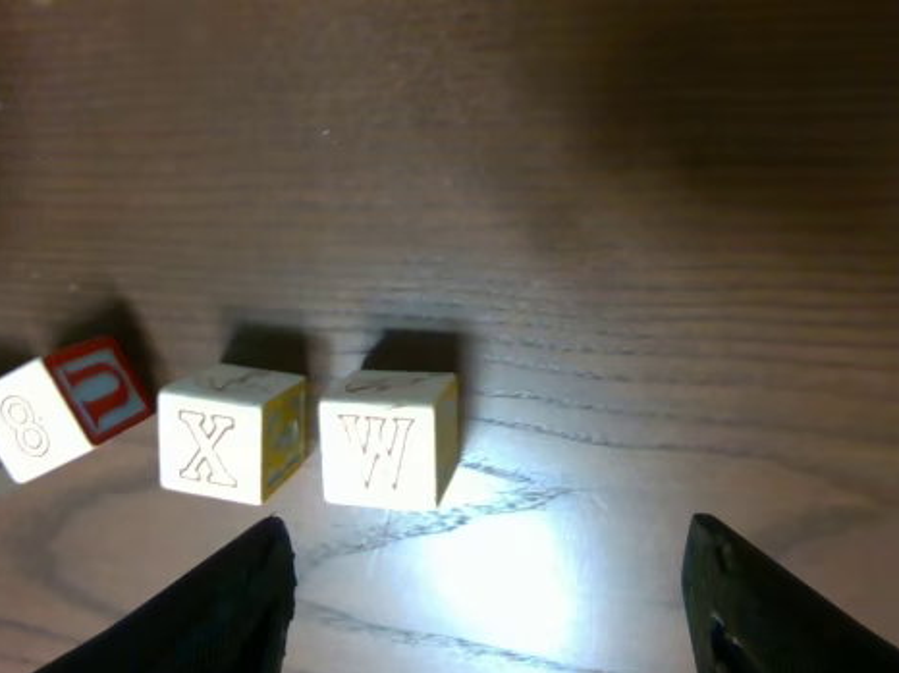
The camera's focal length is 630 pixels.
Moving straight along its axis, the tool tip reaches the level of the red-lettered block at (66,402) after 8 cm.
Lining my fingers up with the red-lettered block at (66,402) takes a sideways move of 12 cm to the left.
